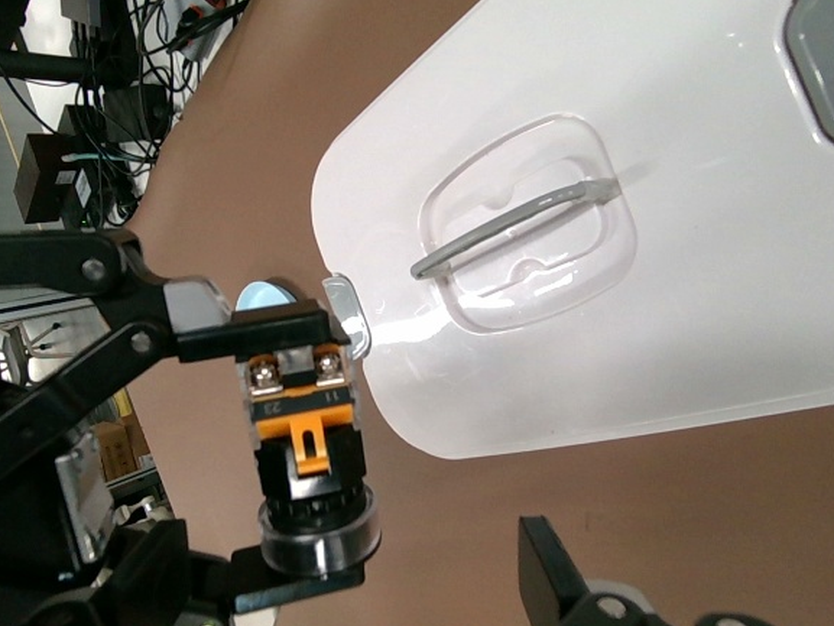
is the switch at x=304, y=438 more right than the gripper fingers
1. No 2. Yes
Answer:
1. No
